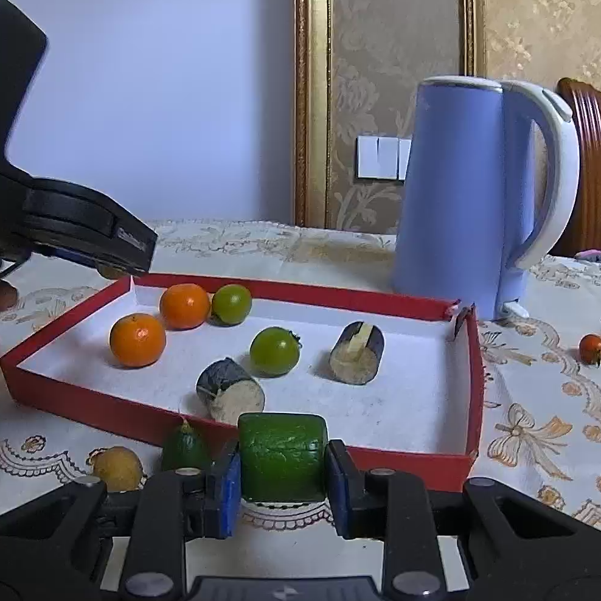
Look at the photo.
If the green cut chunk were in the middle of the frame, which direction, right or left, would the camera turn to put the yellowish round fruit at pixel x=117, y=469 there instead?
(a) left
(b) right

a

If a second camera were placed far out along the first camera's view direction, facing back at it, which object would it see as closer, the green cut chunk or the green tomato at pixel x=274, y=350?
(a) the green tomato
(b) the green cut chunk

a

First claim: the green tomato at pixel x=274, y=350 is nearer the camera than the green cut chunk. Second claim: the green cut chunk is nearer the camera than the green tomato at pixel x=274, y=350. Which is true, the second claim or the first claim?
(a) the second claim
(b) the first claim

a

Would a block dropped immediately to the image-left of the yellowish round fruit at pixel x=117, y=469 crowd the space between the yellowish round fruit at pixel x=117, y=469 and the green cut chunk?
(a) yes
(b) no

b

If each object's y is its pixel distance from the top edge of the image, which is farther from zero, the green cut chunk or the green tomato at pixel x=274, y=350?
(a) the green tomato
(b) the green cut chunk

b

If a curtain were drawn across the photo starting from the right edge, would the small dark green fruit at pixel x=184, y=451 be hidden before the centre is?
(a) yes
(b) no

b

